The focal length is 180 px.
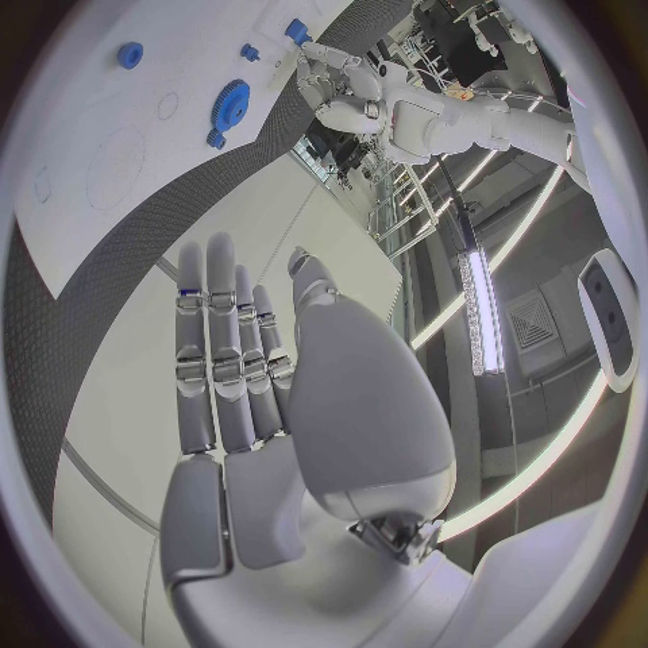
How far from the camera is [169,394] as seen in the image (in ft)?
2.21

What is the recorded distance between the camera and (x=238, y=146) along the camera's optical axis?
0.805 ft

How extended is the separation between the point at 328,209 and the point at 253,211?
0.48m

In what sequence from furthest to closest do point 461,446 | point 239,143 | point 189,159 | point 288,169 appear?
point 461,446 → point 288,169 → point 239,143 → point 189,159

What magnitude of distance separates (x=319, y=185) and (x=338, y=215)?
0.20 metres

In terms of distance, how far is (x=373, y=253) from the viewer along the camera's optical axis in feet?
4.27

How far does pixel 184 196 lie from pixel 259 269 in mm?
792

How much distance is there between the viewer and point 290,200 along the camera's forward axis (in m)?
1.02

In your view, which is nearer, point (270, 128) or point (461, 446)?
point (270, 128)

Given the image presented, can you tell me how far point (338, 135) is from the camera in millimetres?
1288

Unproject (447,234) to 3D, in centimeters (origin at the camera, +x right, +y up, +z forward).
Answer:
(203.8, 111.9, 231.0)

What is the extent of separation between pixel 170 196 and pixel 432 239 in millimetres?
3316

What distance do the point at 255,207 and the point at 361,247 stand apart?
74.5cm

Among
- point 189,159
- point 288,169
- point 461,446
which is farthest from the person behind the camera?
point 461,446

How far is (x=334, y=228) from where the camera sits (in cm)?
113.9

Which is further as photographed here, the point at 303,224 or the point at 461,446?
the point at 461,446

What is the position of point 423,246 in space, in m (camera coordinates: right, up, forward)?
(1.800, 1.050, 2.711)

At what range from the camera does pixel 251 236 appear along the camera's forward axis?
37.05 inches

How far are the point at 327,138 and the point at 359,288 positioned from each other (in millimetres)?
1182

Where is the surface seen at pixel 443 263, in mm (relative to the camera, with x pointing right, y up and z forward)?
(1888, 711, 2306)

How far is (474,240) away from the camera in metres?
0.51

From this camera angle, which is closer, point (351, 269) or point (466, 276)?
point (466, 276)

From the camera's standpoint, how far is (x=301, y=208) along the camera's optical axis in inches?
40.90
